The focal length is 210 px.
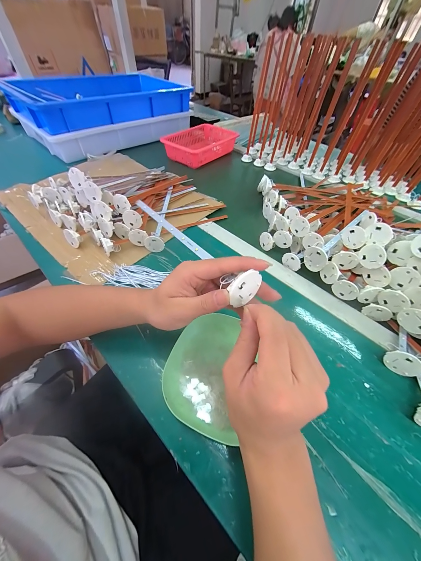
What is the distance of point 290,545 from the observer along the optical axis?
14.4cm

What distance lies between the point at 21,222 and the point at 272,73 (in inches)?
32.37

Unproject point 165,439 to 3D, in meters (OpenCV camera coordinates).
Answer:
(-0.052, 0.184, 0.240)

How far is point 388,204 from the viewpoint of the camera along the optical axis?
0.607m

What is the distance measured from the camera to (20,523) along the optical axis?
0.698 feet

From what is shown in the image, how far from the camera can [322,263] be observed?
342 millimetres

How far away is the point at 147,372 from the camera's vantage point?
28.9 cm

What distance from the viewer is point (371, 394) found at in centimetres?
27.5

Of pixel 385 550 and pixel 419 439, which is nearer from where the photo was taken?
pixel 385 550

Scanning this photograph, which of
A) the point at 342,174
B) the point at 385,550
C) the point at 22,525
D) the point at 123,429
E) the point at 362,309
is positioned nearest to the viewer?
the point at 385,550

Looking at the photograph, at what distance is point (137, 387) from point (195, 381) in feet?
0.255

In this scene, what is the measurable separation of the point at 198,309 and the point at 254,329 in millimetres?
55

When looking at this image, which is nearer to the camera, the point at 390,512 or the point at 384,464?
the point at 390,512

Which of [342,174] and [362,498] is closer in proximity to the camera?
[362,498]

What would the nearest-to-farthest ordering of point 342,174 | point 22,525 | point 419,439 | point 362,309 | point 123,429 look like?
point 22,525
point 419,439
point 362,309
point 123,429
point 342,174

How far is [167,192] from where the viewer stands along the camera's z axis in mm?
547

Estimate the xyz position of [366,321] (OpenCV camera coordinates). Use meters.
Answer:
(0.260, 0.068, 0.347)

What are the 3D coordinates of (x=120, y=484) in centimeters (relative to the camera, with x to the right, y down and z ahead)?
(-15.9, 35.8, 36.5)

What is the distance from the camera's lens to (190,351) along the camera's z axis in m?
0.295

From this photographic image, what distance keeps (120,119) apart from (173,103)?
222 millimetres

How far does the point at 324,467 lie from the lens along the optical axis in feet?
0.748

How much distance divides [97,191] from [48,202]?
0.176 meters

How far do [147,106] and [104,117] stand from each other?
0.159 meters
